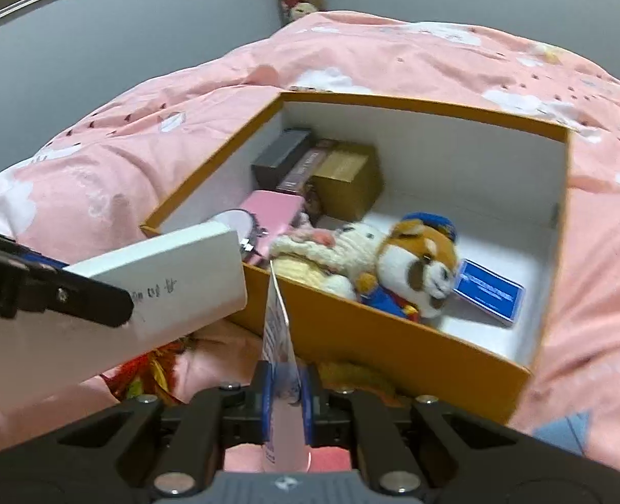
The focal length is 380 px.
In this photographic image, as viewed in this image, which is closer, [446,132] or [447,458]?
[447,458]

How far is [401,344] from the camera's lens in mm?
198

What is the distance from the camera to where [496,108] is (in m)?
0.535

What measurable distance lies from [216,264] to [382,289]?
121 millimetres

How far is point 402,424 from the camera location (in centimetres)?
8.5

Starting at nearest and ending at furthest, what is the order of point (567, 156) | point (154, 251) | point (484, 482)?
point (484, 482) → point (154, 251) → point (567, 156)

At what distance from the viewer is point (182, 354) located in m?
0.305

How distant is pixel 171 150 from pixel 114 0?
1.390 metres

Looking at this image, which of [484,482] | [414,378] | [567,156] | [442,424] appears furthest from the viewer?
[567,156]

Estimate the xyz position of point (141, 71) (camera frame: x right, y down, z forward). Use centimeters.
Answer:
(-72.2, -80.4, 143.9)

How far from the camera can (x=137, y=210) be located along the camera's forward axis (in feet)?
1.122

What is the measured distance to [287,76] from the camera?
62.5 centimetres

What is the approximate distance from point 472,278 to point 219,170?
245 millimetres

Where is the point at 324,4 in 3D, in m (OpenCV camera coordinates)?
(0.109, -1.491, 1.965)

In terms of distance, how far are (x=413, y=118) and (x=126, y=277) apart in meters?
0.279

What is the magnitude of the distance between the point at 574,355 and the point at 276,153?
0.320 meters

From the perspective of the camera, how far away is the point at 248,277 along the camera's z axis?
23.9 cm

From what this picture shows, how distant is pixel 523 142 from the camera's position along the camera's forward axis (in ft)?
0.921

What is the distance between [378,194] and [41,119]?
1.369 meters

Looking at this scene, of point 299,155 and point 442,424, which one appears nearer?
point 442,424

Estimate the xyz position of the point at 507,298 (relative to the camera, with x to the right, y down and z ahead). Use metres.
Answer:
(0.162, 0.035, 0.284)

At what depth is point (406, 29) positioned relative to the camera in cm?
101.7

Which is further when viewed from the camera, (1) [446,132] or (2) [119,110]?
(2) [119,110]
